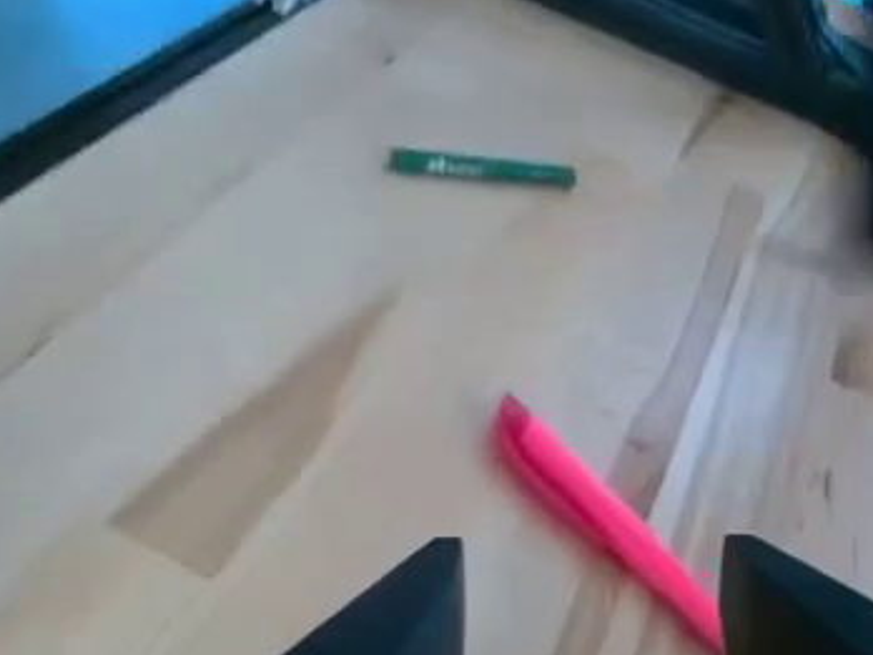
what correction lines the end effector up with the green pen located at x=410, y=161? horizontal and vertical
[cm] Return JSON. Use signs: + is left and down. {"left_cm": 5.3, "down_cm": -4.2}
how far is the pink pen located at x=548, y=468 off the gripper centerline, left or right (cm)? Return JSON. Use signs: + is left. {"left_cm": 0.2}
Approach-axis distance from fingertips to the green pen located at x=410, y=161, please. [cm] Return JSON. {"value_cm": 23.5}
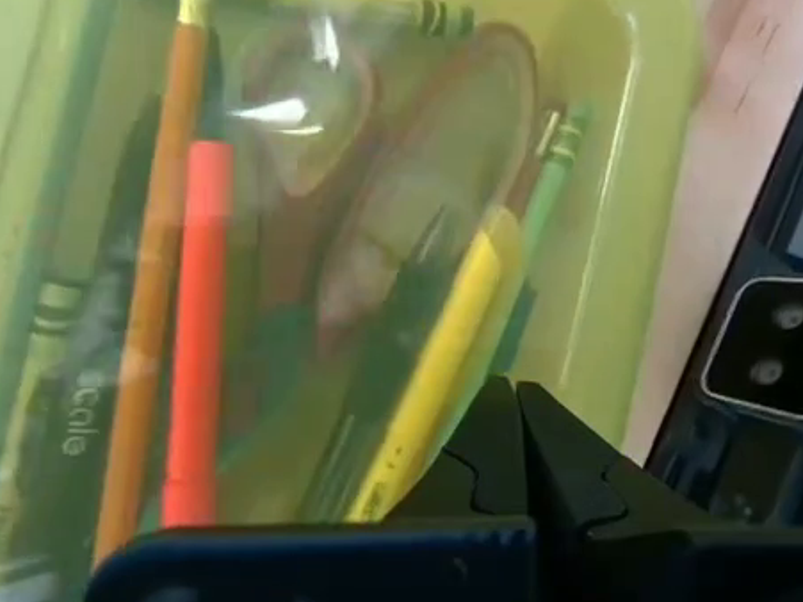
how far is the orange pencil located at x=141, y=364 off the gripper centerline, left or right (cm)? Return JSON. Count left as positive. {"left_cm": 8.6}
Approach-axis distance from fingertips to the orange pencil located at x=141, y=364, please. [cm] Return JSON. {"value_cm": 2.2}
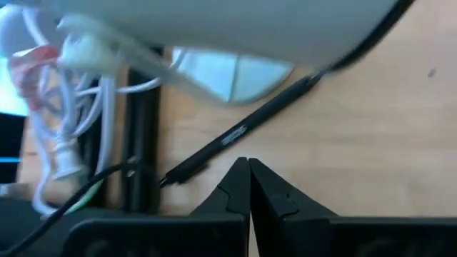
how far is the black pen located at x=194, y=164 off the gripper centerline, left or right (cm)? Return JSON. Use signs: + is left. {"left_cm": 3.8}
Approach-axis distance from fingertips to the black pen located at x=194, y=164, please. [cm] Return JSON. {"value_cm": 6.0}
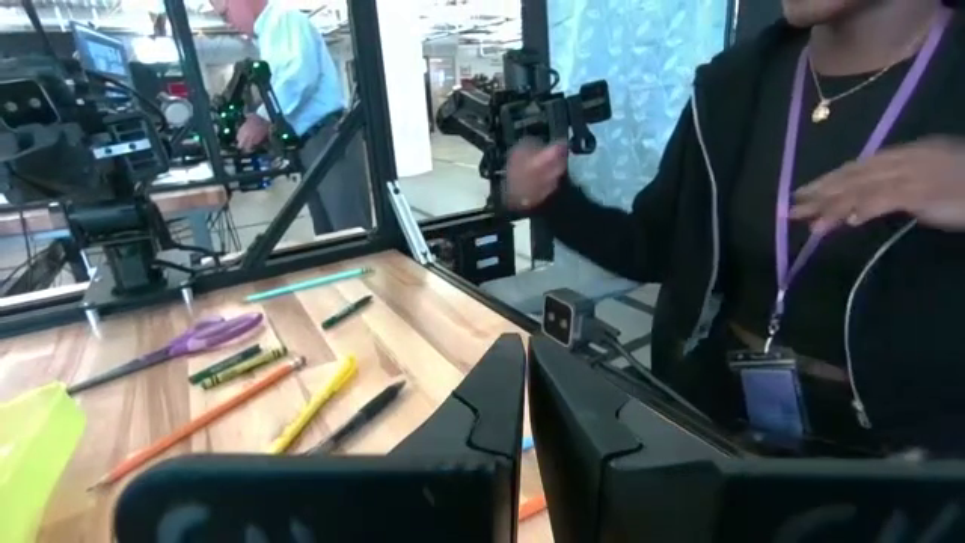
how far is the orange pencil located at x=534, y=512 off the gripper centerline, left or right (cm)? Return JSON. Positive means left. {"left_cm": -1.9}
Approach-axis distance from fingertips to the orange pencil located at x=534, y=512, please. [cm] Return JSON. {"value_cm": 13.2}
